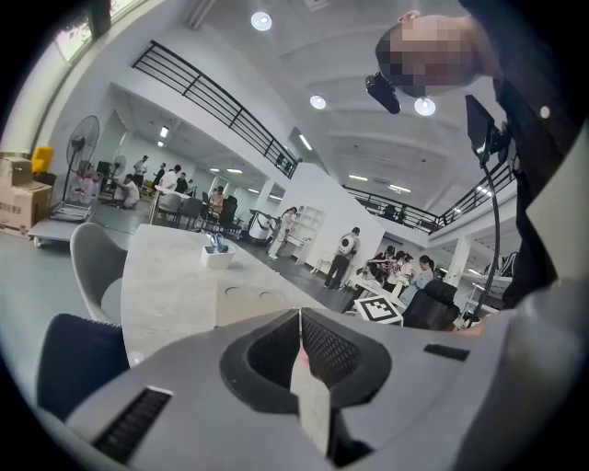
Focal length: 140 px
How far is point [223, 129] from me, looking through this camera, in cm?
around 272.1 centimetres
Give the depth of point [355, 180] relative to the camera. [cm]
around 795.2 centimetres
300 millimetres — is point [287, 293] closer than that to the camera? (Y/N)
N
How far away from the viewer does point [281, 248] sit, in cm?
around 423.1 centimetres
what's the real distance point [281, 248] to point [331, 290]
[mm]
around 1925 millimetres
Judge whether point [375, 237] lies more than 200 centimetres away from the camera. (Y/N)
Y
